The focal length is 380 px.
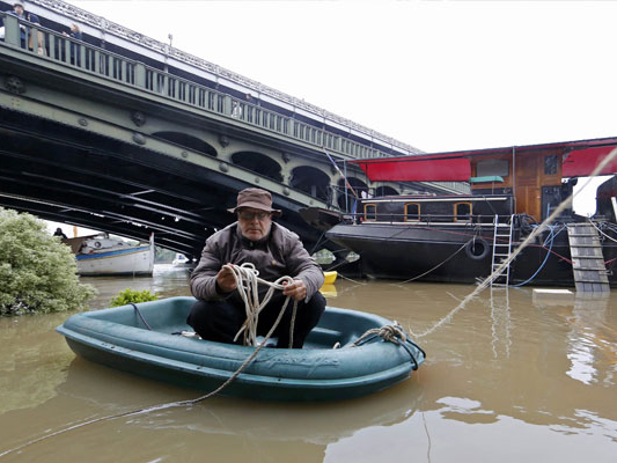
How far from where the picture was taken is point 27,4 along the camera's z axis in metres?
11.4

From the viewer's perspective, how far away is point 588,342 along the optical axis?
382 cm

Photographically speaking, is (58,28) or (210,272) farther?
(58,28)

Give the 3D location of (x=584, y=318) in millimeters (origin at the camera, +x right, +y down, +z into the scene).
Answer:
(3874, 1229, 5083)

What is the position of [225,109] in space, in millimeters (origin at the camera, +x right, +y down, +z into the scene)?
(-2810, -4163, 13097)

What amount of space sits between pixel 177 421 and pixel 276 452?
69 cm

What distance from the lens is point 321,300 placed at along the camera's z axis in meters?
2.76

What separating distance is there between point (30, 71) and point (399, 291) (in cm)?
1011

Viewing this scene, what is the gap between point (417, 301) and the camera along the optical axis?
722cm

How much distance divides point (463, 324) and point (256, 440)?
3.63 metres

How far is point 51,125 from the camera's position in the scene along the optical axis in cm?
999

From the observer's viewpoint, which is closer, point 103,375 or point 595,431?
point 595,431

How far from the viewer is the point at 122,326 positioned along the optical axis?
3.01 m

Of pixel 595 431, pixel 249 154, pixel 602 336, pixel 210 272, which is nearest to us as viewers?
pixel 595 431

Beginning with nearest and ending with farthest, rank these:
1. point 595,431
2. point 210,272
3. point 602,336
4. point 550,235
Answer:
point 595,431
point 210,272
point 602,336
point 550,235

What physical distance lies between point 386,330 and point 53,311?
5.61m

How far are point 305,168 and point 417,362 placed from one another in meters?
16.3

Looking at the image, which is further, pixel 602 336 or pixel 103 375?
pixel 602 336

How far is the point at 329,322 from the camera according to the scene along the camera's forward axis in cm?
369

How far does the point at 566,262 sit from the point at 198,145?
13246 mm

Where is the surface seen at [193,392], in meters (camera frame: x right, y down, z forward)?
(-0.77, 1.09, 2.61)

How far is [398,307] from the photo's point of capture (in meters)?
6.57

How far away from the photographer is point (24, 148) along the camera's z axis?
10.9 m
